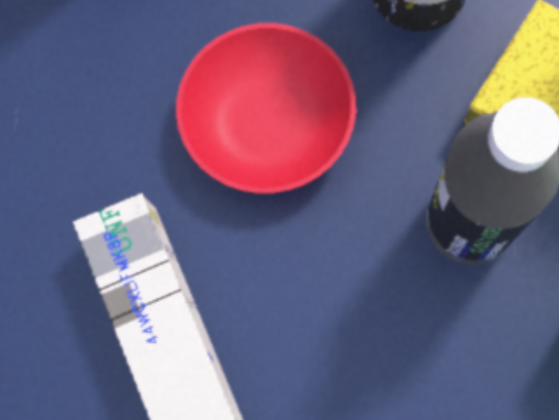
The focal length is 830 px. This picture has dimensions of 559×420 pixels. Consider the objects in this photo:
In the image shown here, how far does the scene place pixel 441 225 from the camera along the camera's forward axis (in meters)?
0.474

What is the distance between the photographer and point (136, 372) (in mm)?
479

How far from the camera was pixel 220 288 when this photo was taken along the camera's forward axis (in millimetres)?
527

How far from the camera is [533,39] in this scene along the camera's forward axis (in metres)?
0.510

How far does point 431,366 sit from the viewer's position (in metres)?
0.504

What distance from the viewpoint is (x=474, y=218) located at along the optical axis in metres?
0.413

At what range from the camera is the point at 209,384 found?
474 millimetres

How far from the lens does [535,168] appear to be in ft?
1.192

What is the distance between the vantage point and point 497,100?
50.3cm
